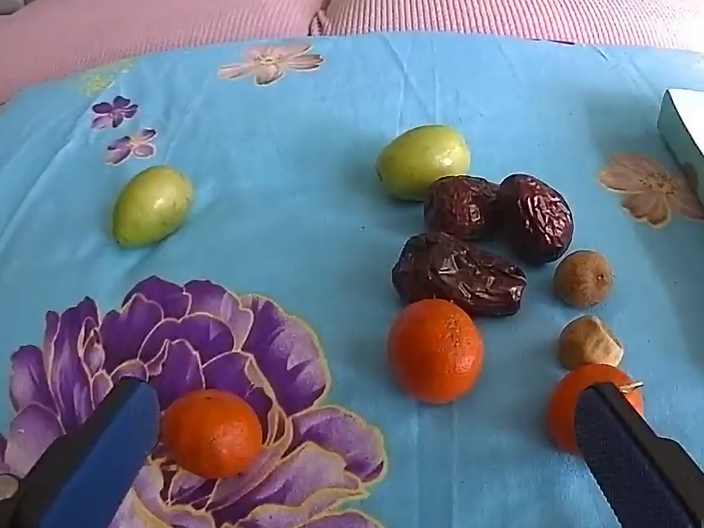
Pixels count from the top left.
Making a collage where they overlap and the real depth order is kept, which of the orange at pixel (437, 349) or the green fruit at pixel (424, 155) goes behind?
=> The green fruit
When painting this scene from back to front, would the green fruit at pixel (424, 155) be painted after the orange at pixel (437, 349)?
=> No
